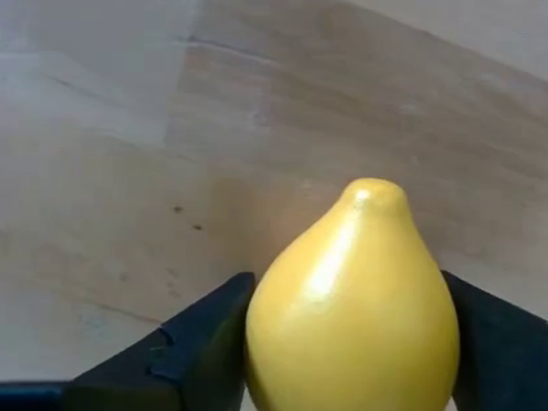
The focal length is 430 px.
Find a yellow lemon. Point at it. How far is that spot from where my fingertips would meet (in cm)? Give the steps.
Where the fingertips would meet: at (350, 296), depth ≈ 10.9 cm
Yellow lemon: at (352, 331), depth ≈ 7.6 cm
Forward = object depth − fingertip depth = 7.6 − 10.9 = -3.3 cm
Right of the fingertips ≈ -0.3 cm
Down from the fingertips ≈ 0.1 cm
Total distance = √(forward² + right² + down²) = √((-3.3)² + (-0.3)² + 0.1²) = 3.3 cm
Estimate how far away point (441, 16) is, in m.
0.086
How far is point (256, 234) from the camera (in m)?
0.102
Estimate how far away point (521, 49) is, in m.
0.088
